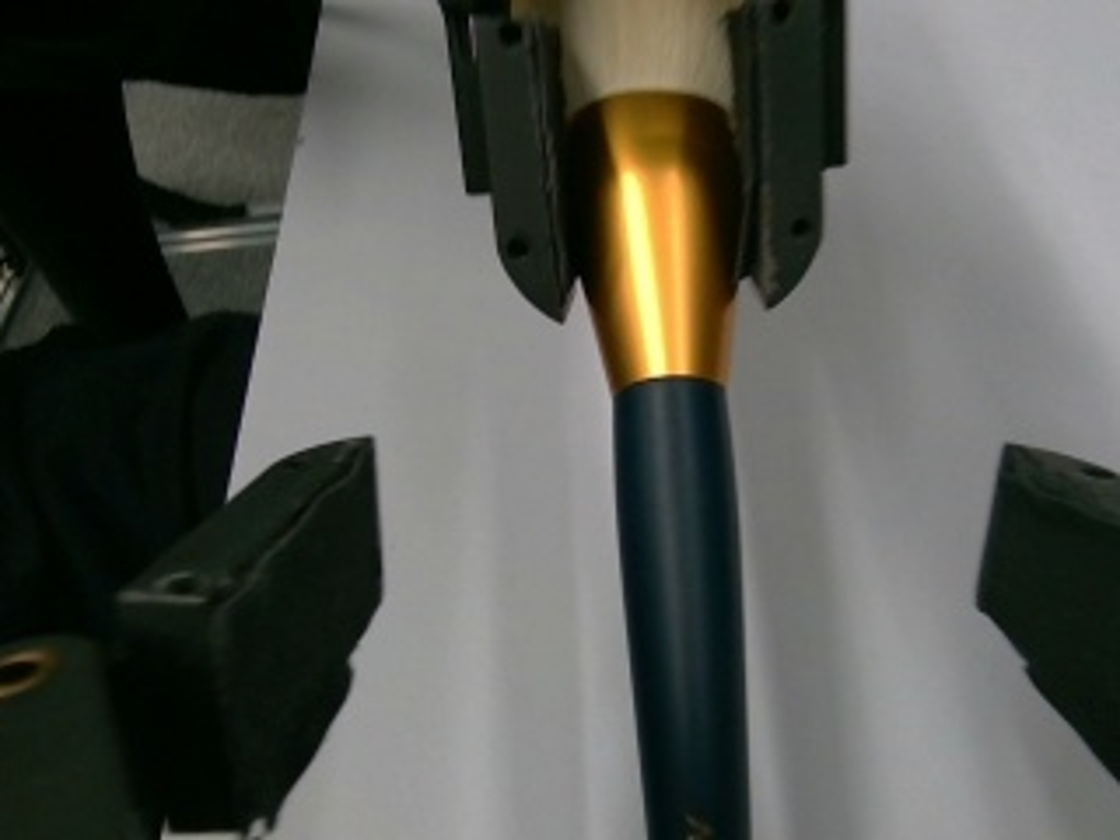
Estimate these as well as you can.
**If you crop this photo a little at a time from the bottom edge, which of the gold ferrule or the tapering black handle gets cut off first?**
The tapering black handle

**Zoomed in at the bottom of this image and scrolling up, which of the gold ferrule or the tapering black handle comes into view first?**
The tapering black handle

